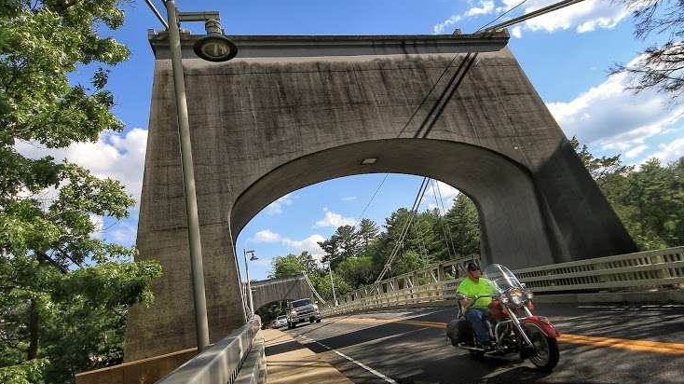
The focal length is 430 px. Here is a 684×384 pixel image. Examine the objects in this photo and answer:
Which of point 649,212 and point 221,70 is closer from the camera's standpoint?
point 221,70

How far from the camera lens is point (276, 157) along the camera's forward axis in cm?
1296

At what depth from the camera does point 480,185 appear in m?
16.7

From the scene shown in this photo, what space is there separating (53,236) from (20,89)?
2.48 meters

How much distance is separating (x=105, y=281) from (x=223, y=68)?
8122 mm

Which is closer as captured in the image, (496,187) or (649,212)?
(496,187)

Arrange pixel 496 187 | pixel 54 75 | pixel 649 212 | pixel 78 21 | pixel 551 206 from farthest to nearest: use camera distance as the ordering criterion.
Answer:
pixel 649 212
pixel 496 187
pixel 551 206
pixel 78 21
pixel 54 75

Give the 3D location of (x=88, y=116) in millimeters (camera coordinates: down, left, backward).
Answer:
(-1605, 5306, -9631)

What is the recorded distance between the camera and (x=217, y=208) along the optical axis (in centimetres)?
1193

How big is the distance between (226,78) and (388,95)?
5.19 meters

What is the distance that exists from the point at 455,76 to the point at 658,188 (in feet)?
188

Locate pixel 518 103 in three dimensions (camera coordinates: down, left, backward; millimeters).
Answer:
(-3154, -6325, -14963)

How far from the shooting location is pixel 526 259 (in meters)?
14.9

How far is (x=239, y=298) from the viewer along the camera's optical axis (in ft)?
36.2

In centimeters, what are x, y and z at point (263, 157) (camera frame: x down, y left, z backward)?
(-104, 225, -1288)

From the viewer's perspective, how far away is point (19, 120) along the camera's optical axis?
287 inches

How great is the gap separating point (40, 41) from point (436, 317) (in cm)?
1167

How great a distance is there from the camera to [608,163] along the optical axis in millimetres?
49906

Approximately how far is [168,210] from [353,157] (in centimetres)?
596

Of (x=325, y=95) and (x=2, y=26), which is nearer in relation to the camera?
(x=2, y=26)

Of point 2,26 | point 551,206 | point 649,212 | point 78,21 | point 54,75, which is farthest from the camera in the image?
point 649,212

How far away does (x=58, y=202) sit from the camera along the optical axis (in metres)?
8.80

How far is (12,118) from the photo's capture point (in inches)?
293
